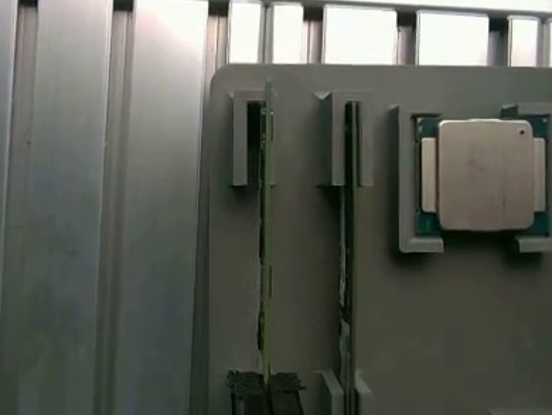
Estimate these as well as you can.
Relative to the camera, the spot at pixel column 423, row 44 sits at a depth of 236 millimeters.
The camera's distance to the spot at pixel column 517, row 405 comes out to 237 millimeters.
The spot at pixel column 423, row 44 and the spot at pixel column 517, row 405 are 154 millimeters apart.
The real-world distance between the spot at pixel column 171, row 242 and the spot at pixel column 198, row 84 is approximately 67 millimeters.
Measured in 3D, the distance from the spot at pixel column 228, row 218 to the spot at pixel column 138, row 211 is 38 millimeters.
The spot at pixel column 37, row 167 has a depth from the camera of 224 millimeters.
The spot at pixel column 171, row 242 has a depth from the camera of 229 millimeters.
